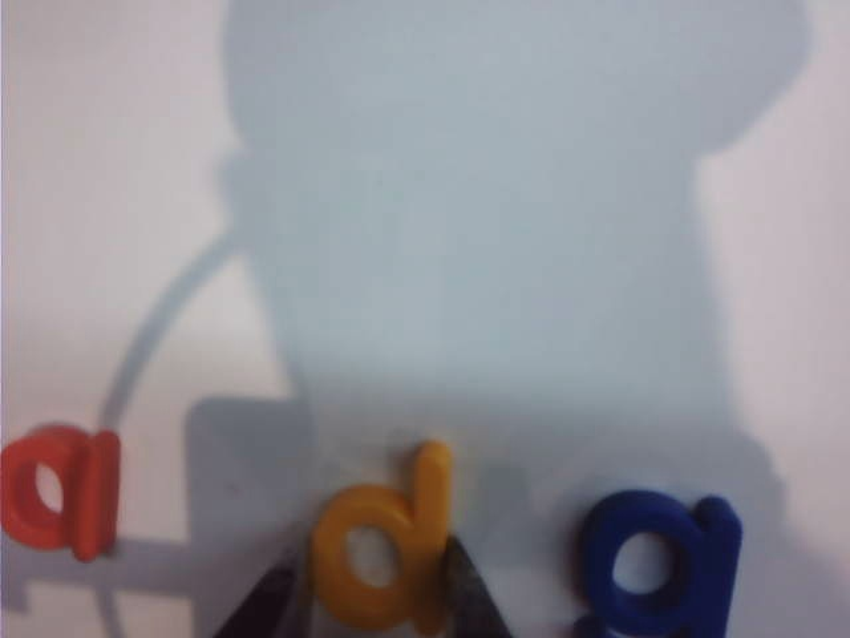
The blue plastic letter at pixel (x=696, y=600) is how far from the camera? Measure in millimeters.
approx. 92 millimetres
